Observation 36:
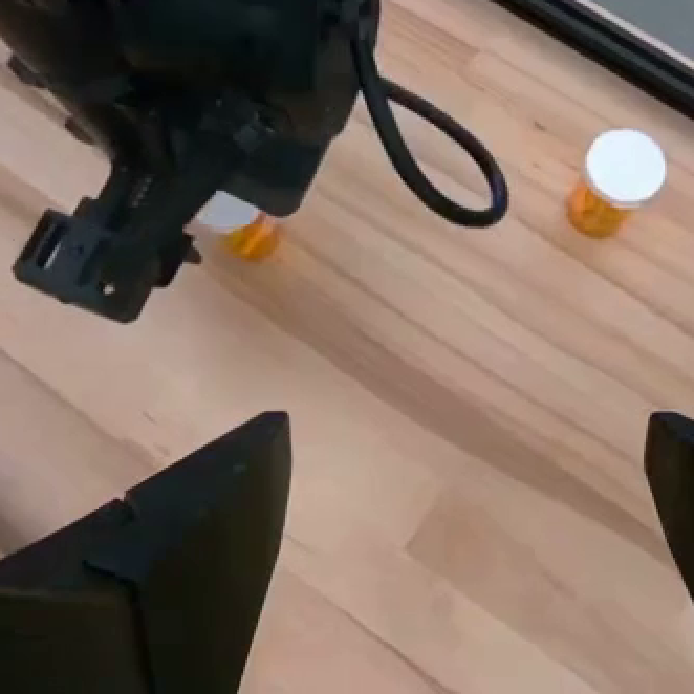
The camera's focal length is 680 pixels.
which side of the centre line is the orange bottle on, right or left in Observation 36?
Right

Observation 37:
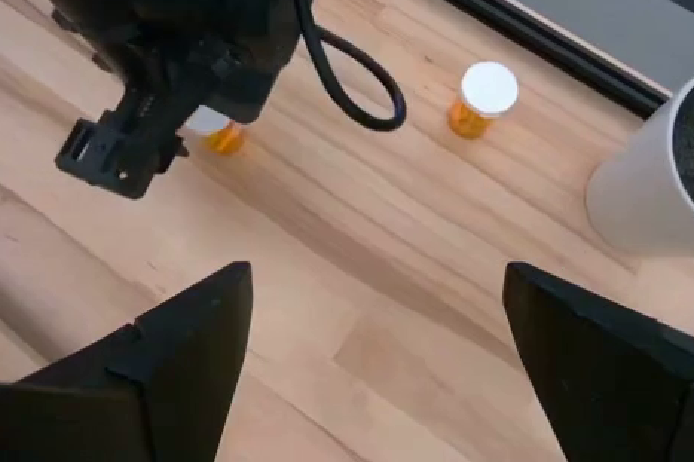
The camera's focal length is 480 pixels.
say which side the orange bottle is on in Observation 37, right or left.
Right

